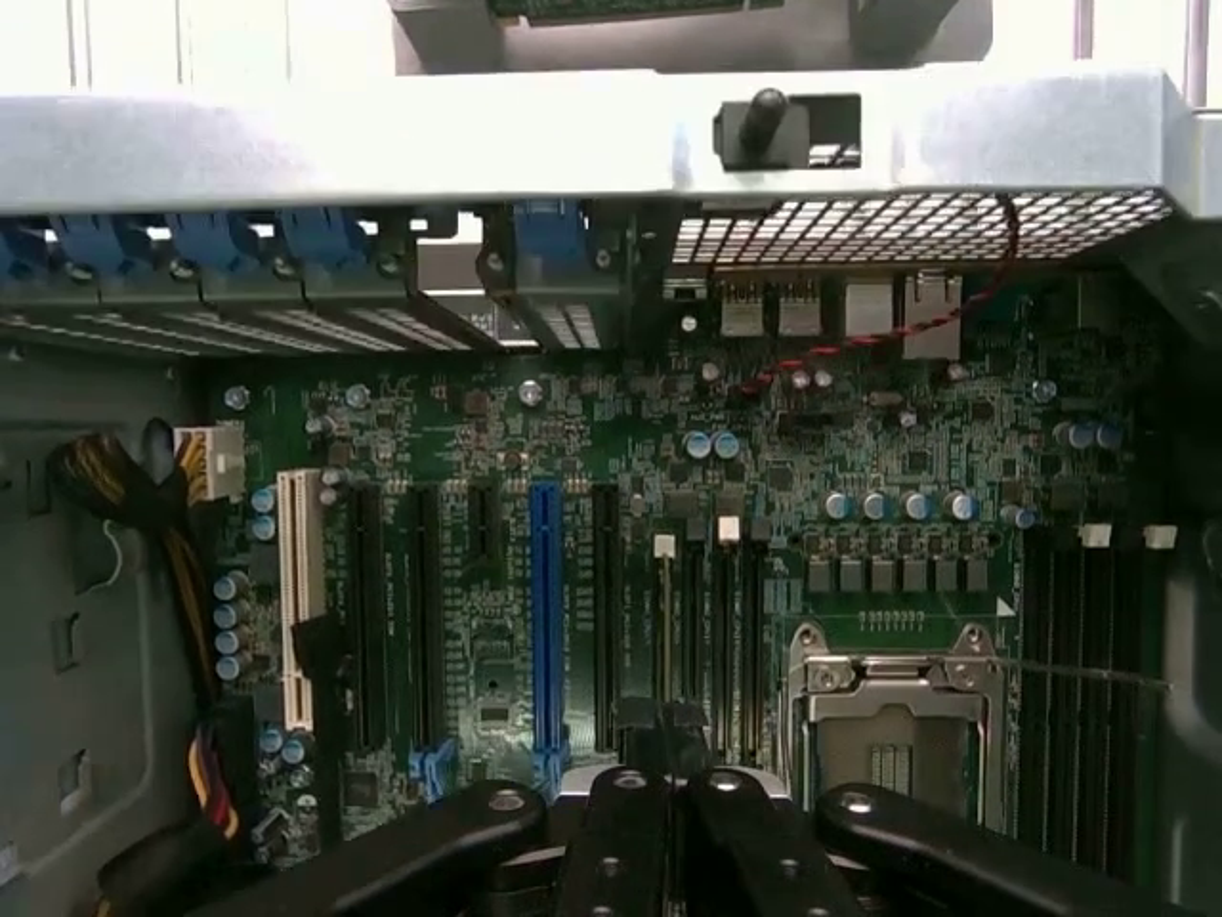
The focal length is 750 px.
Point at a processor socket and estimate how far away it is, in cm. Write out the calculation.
Pixel: (905, 725)
Edges: (785, 725), (1003, 728)
Size in pixels = sqrt((1003 - 785)^2 + (728 - 725)^2) = 218 px
True size ≈ 7.4 cm
Depth = focal length * true size / size in pixels = 750 * 7.4 / 218 = 25.5 cm
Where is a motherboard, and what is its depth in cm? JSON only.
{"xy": [482, 549], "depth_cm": 24.8}
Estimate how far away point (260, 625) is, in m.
0.260
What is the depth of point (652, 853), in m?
0.084
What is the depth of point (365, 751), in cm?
25.9
